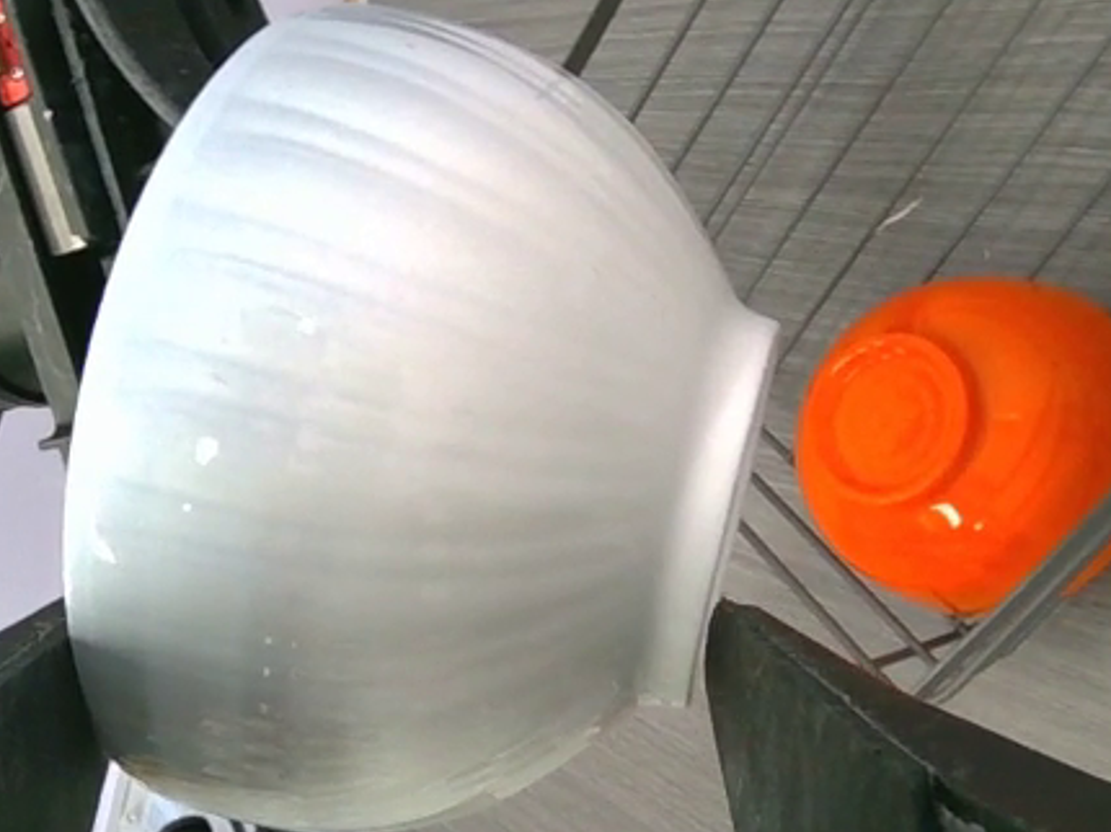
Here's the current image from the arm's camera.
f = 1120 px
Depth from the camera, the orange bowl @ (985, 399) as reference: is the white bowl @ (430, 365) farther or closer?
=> closer
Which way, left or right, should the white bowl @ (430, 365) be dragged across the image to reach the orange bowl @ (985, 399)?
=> right
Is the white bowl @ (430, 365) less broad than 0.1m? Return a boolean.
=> true
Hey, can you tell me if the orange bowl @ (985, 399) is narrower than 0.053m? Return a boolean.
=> false
